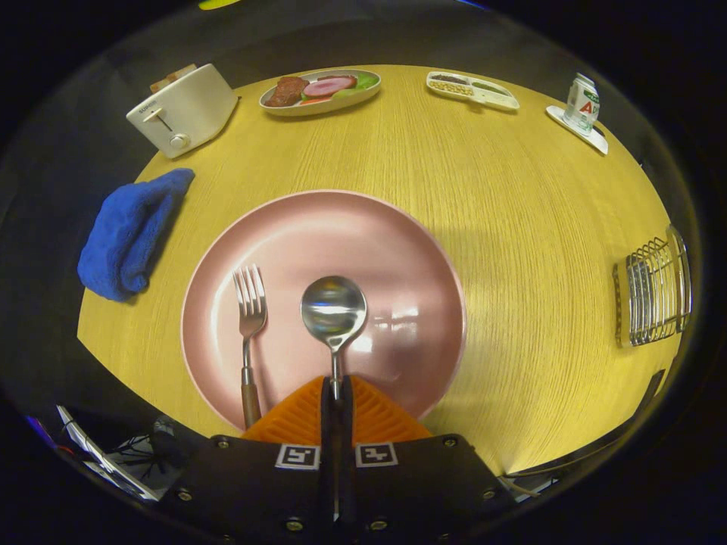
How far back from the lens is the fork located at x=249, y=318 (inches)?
approximately 6.9 inches
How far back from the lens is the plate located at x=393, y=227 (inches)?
approximately 6.9 inches
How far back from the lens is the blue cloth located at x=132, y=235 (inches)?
approximately 7.0 inches
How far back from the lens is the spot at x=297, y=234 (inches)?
approximately 7.8 inches
